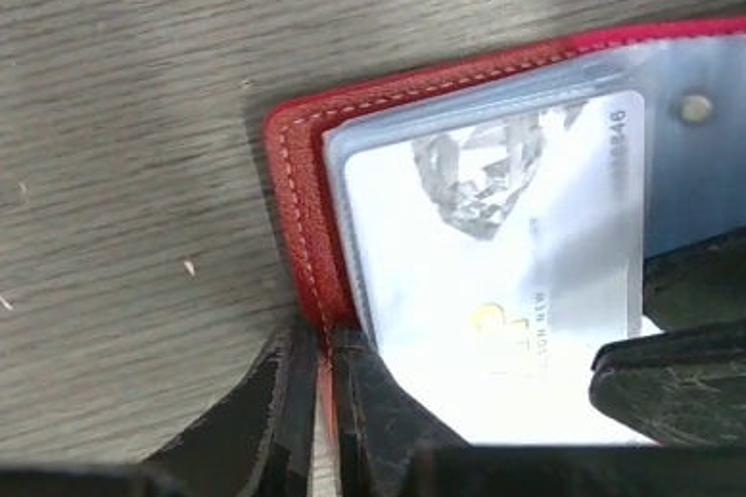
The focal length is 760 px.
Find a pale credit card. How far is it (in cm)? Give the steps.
Position in the image: (497, 231)
Edge pixels: (358, 271), (640, 267)
Size in pixels = √((640 − 358)² + (271 − 267)²) = 282 px
Actual size ≈ 5.6 cm
Distance = focal length × actual size / size in pixels = 760 × 5.6 / 282 = 15.1 cm
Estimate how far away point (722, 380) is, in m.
0.115
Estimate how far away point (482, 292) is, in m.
0.144
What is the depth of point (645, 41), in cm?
13.7
